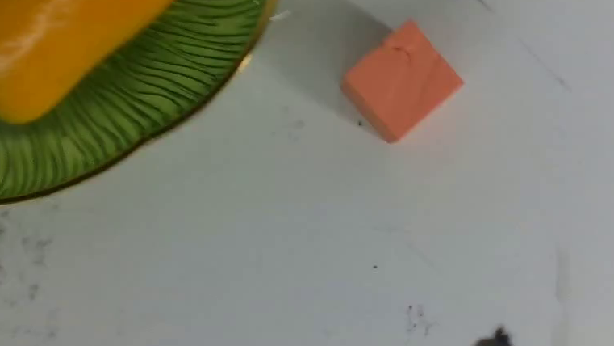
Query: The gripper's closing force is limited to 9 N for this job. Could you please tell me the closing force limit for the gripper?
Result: The gripper's closing force is limited to 9 N.
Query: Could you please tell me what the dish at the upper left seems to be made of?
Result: Possibly glazed ceramic.
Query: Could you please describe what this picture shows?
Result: A salmon-orange block sits on a scuffed whitish surface, near a green ridged dish with a brown-gold rim that holds a smooth yellow-orange object, with a small dark shape at the bottom edge.
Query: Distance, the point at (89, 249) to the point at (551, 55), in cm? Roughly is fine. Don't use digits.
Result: twenty-two centimetres
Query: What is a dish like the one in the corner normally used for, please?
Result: Holding or serving food.
